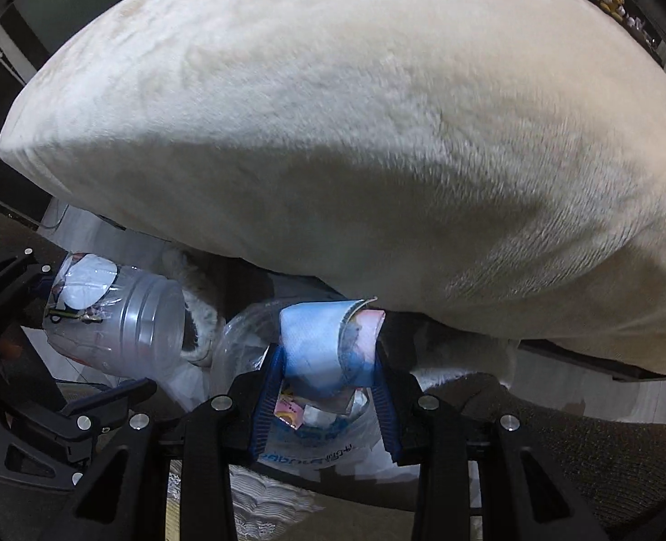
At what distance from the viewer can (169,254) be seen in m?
0.35

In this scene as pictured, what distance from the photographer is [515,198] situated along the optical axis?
74mm

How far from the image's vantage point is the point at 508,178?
2.82 inches

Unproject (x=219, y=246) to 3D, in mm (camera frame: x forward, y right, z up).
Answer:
(196, -84, 19)

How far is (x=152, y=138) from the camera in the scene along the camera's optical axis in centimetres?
9.1

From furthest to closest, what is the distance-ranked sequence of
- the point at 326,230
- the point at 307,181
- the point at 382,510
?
the point at 382,510, the point at 326,230, the point at 307,181

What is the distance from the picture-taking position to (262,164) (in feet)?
0.30

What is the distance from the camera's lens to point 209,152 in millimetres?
93

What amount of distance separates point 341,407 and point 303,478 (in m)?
0.43

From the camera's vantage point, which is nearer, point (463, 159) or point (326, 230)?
point (463, 159)

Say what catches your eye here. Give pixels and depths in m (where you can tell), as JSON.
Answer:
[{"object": "clear trash bag", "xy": [312, 430]}, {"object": "cream blanket-covered bed", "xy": [350, 141], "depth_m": 0.080}, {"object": "crumpled blue wrapper", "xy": [322, 344], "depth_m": 0.104}]

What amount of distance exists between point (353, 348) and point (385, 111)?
8.3 centimetres

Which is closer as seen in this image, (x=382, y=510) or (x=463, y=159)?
(x=463, y=159)

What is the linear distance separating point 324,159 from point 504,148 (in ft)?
0.19

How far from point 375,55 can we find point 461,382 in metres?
0.32

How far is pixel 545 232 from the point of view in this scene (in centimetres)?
7.8

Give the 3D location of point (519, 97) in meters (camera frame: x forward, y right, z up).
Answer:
(0.060, 0.058, 0.054)

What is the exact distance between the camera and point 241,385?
8.5 cm
